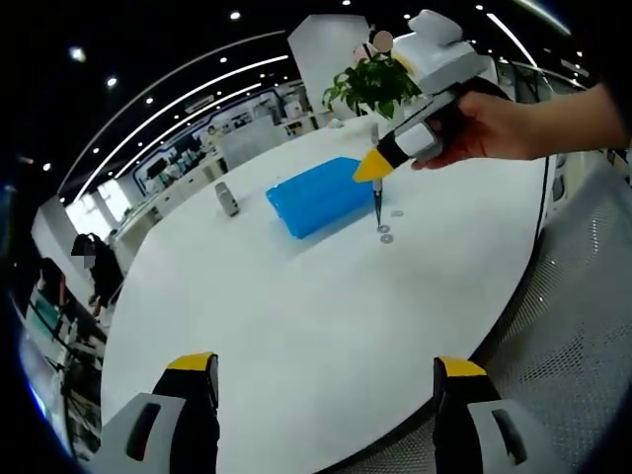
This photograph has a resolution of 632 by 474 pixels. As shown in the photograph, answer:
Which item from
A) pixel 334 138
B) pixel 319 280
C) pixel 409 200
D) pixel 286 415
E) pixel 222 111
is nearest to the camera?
pixel 286 415

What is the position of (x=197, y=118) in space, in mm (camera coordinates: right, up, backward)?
(-3340, 3522, -3677)

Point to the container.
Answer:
(316, 194)

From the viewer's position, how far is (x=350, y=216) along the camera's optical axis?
0.314 metres

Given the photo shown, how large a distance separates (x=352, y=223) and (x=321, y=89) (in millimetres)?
3733

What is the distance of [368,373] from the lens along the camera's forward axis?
0.492 feet

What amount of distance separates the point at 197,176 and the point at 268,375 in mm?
2743

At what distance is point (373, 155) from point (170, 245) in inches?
24.29

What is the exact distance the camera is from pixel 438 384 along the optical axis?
75mm

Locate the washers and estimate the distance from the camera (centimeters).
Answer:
[385, 238], 25.7 centimeters

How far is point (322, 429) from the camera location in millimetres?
124

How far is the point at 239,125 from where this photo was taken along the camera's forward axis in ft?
13.950

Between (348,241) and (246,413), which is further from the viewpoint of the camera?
(348,241)

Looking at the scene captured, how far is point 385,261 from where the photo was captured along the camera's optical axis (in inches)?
9.11

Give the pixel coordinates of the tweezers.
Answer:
(377,207)

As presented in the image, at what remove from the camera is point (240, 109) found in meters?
4.021

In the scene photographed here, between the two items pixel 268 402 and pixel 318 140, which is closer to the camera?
pixel 268 402

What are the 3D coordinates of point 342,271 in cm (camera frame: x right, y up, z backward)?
(1.7, -1.7, -24.1)

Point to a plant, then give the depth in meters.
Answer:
[370, 83], 0.487 meters

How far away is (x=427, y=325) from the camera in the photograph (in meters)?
0.163

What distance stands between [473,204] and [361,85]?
1.864ft
